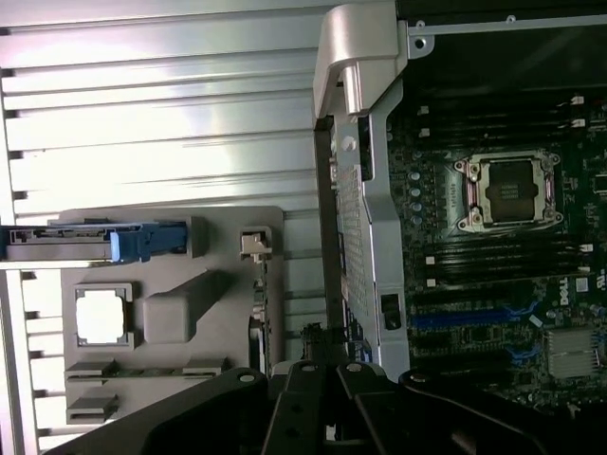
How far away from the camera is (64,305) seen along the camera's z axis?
0.36 m

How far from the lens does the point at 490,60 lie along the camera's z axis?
256mm

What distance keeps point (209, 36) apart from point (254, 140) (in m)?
0.11

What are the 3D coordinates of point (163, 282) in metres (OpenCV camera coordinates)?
(-0.136, 0.050, 0.366)

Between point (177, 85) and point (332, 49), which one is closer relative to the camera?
point (332, 49)

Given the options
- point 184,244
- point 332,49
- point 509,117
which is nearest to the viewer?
point 332,49

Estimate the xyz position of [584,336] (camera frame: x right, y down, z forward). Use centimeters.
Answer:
(26.5, 9.8, 34.6)

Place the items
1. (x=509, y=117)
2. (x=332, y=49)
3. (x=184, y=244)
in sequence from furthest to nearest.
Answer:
(x=509, y=117)
(x=184, y=244)
(x=332, y=49)

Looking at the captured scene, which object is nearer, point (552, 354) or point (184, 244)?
point (184, 244)

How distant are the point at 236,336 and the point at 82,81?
0.30m

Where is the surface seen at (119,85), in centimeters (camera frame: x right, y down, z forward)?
(-18.0, -14.5, 36.6)

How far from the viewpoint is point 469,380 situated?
14.05 inches

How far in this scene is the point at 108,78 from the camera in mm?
365

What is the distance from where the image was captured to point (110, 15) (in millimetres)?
363

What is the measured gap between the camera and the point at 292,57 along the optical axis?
364 mm

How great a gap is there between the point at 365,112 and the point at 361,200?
0.164 feet

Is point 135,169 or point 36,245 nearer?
point 36,245

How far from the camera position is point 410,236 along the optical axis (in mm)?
352

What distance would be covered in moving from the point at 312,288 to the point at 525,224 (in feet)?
0.70

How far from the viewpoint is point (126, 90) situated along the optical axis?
14.40 inches

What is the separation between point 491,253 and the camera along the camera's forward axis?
35.2 centimetres

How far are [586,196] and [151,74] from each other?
1.440 ft

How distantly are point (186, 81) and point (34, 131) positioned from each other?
160 millimetres
